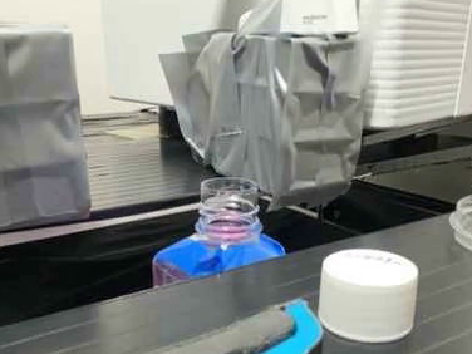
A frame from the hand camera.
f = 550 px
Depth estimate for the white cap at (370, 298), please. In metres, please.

0.211 m.

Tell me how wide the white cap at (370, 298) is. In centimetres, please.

3.8 cm.

